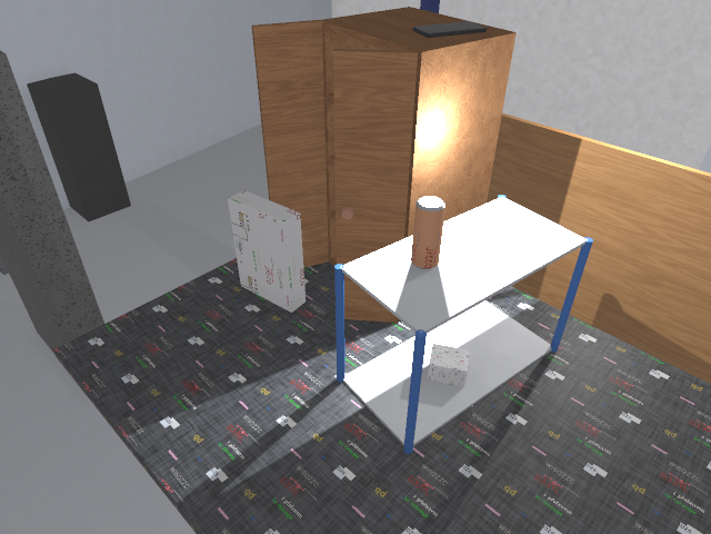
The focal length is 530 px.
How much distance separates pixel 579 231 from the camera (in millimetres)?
1632

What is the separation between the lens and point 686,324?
4.987 ft

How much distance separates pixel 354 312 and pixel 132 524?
124.7cm

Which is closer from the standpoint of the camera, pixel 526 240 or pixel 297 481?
pixel 297 481

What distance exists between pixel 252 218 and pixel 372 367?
46.0cm

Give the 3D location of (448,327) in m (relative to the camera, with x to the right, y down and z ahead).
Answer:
(0.234, 0.153, 1.336)

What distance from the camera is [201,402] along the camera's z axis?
1.15m

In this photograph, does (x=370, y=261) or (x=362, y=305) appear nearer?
(x=370, y=261)

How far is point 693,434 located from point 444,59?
91.4cm

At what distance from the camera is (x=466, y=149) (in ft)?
3.89

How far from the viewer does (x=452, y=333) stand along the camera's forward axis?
132.0cm

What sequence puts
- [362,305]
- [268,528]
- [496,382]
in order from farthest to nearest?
[362,305] > [496,382] > [268,528]

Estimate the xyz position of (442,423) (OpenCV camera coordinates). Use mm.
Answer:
(181, 325, 1101)

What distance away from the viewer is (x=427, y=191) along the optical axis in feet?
3.86

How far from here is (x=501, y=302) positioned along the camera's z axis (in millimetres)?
1431

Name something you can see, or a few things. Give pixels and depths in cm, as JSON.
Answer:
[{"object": "can", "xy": [428, 231], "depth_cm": 95.8}, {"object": "box", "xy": [268, 249], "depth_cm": 131.5}, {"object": "phone", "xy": [449, 29], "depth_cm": 108.6}]

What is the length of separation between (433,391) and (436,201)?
0.45 meters

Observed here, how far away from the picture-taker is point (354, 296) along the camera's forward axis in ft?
4.33
